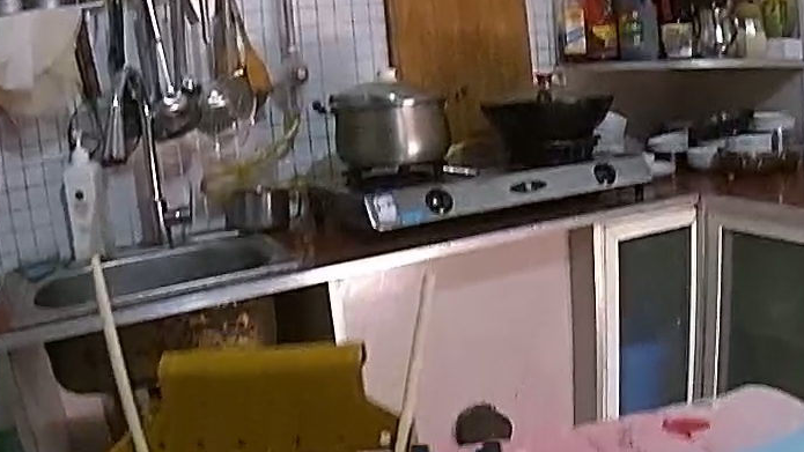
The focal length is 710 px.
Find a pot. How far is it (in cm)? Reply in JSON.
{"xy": [386, 125], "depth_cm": 141.0}
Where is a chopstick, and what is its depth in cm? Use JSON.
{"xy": [123, 382], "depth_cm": 33.5}
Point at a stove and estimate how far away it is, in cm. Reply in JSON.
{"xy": [374, 204], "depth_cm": 130.9}
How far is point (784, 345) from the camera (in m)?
1.491
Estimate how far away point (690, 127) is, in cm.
209.4
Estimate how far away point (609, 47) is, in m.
1.981
